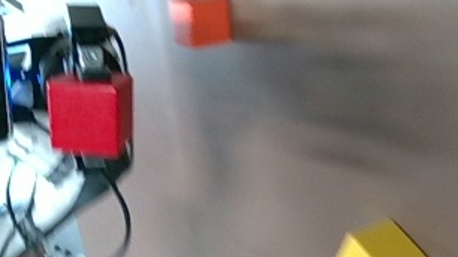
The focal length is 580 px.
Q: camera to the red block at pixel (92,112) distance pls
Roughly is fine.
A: 0.48 metres
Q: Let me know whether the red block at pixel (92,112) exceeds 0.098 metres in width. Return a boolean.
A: False
